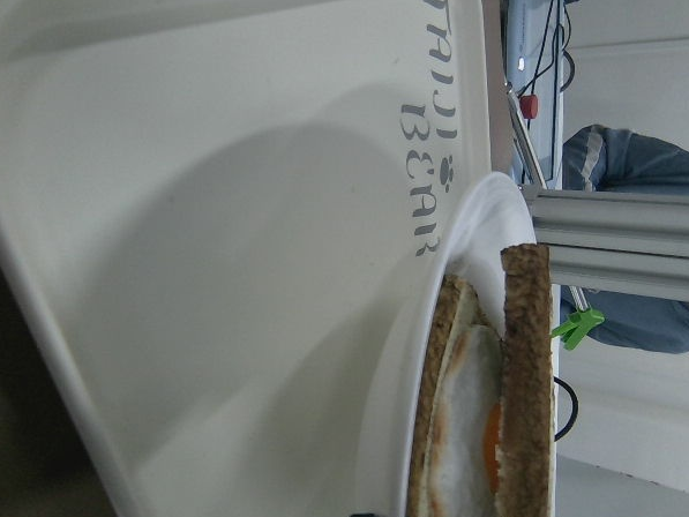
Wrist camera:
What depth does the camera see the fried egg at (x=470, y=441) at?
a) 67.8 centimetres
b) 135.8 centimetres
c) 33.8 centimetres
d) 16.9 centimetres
d) 16.9 centimetres
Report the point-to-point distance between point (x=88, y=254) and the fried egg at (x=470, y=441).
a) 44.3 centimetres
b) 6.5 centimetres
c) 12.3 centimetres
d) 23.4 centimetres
c) 12.3 centimetres
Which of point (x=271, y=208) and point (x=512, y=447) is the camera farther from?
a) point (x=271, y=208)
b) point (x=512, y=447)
a) point (x=271, y=208)
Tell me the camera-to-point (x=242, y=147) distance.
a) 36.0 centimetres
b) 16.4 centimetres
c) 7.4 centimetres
b) 16.4 centimetres
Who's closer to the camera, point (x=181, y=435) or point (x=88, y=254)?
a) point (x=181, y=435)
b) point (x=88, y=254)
b) point (x=88, y=254)
